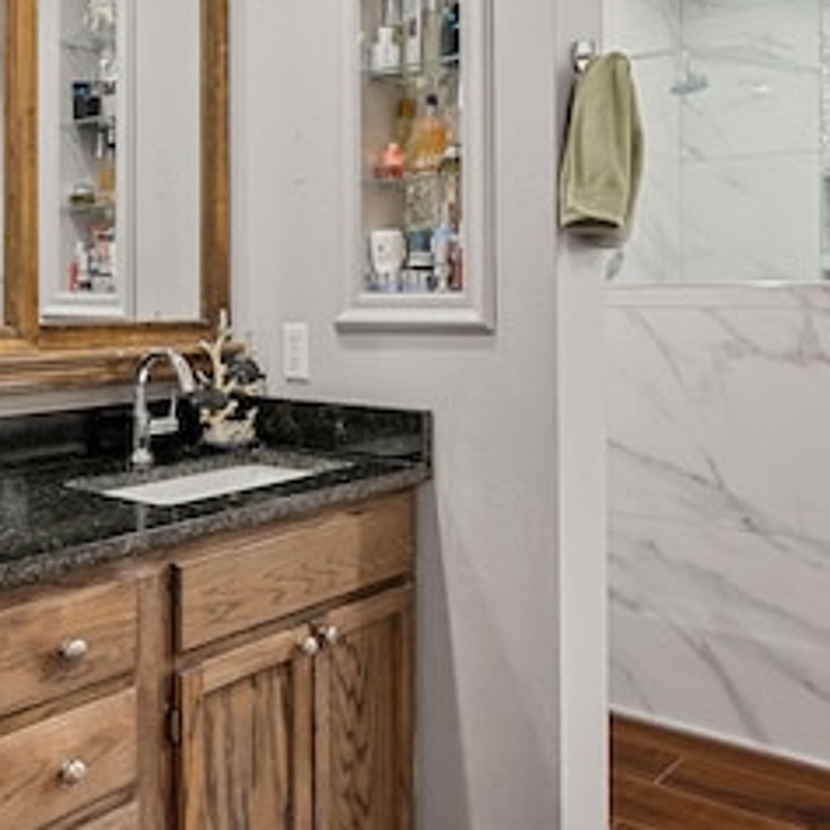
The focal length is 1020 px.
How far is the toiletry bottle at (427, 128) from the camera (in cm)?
212.1
